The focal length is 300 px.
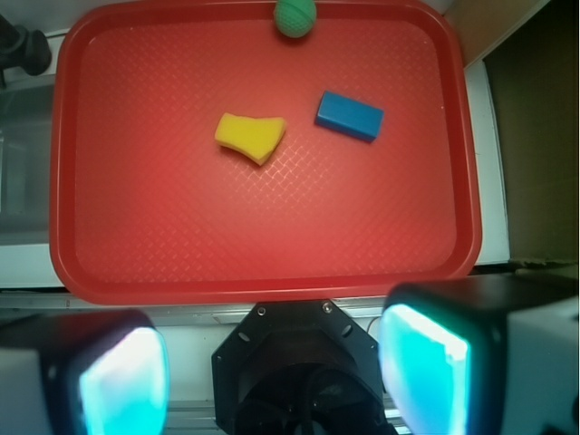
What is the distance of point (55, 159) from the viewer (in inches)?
10.65

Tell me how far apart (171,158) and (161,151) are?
12mm

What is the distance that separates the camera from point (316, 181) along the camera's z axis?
0.947 ft

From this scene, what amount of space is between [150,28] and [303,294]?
306 mm

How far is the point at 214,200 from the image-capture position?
284mm

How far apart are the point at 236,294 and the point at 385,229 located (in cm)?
15.4

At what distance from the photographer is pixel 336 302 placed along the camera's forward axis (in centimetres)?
28.3

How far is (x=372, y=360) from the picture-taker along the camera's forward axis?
260 millimetres

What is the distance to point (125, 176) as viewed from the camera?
283 millimetres

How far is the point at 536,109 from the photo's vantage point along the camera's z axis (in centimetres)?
24.9

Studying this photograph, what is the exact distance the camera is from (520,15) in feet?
0.695

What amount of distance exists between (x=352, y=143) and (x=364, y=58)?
0.302ft

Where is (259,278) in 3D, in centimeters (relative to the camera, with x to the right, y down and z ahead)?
(-1.5, 5.3, 28.2)

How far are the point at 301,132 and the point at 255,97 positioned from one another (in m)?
0.057

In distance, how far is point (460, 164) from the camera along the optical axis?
0.941ft

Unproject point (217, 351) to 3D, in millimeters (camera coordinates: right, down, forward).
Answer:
(-52, 117, 268)

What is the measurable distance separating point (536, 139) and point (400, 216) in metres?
0.144

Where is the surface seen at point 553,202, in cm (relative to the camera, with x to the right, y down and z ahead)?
(24.7, -1.7, 24.3)
